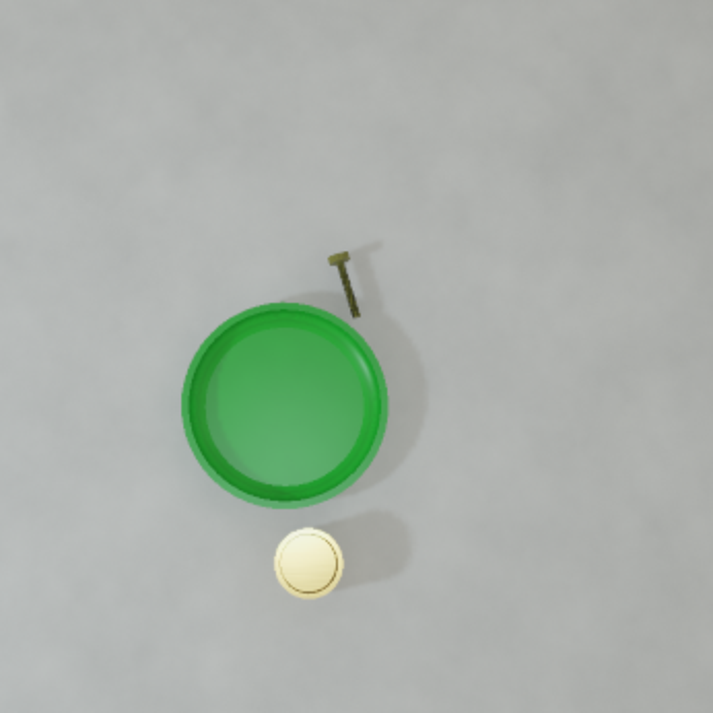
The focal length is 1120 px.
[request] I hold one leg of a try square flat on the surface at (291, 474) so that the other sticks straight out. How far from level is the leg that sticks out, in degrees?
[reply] ~89°
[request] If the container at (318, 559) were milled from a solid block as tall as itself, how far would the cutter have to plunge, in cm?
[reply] ~2.0 cm
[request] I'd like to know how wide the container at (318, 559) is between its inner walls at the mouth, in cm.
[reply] ~3.6 cm
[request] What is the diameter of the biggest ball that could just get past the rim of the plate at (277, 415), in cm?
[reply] ~12.3 cm
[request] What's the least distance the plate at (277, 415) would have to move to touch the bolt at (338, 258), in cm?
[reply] ~0.7 cm
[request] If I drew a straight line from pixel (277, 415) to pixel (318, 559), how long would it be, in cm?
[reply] ~9.4 cm
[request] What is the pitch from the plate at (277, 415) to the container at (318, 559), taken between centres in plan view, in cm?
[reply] ~10.0 cm
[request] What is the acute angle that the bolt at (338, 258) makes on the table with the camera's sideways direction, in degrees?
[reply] ~73°
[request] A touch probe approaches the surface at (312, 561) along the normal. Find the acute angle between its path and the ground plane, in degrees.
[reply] ~90°
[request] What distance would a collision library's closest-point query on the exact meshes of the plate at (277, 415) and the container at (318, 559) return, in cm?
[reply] ~1.3 cm
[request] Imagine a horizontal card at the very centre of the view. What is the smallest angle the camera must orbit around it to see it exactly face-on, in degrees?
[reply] ~10°
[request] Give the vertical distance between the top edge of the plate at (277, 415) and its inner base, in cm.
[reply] ~1.0 cm
